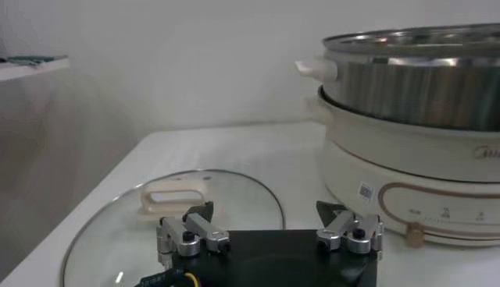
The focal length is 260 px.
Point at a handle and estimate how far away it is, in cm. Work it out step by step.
Pixel: (320, 70)
Opposite edges: (298, 70), (337, 70)
Size in the image = 337 - 298 = 39 px
Physical size ~ 4.7 cm
Depth = focal length * physical size / size in the image = 260 * 4.7 / 39 = 31.3 cm
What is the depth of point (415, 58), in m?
0.22
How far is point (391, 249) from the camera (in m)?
0.29
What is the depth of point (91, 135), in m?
0.70
